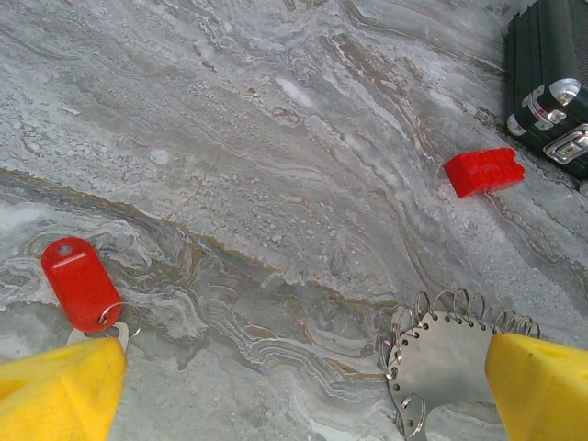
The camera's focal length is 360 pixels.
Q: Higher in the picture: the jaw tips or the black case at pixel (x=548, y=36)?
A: The black case at pixel (x=548, y=36).
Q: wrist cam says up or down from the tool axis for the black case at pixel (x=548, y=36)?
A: Up.
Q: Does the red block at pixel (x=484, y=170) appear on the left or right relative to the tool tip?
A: Right.
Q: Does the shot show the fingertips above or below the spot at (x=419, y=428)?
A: Above.
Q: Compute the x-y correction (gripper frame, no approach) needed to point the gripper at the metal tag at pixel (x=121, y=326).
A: Left 84 millimetres, down 44 millimetres.
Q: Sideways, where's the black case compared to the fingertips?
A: Right 238 millimetres.
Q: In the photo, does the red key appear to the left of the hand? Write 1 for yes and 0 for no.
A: 1
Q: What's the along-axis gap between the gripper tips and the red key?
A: 66 millimetres.
